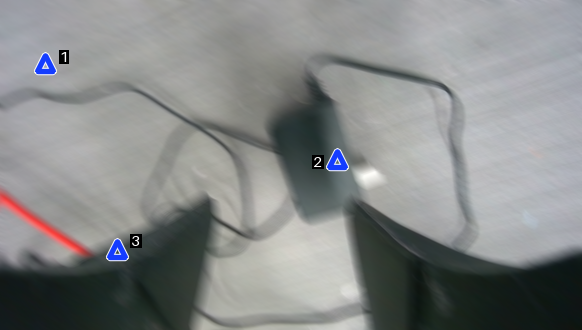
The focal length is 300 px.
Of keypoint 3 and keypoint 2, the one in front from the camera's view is keypoint 3.
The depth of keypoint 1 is 21 cm.
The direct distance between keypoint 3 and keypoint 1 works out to 20 cm.
